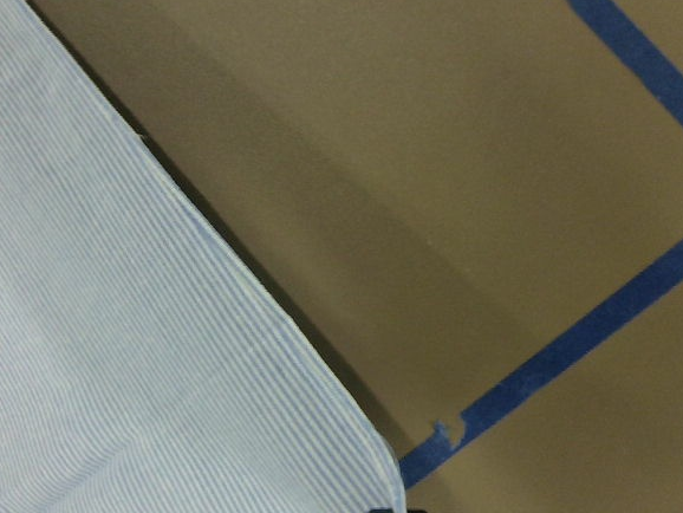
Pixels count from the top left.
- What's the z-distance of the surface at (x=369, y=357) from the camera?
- About 7.6 in.
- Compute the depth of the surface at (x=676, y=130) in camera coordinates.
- About 6.5 in.
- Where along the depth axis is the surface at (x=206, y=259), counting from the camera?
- About 7.7 in.
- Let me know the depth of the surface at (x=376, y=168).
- About 7.3 in.
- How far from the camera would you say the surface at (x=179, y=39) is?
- About 7.8 in.
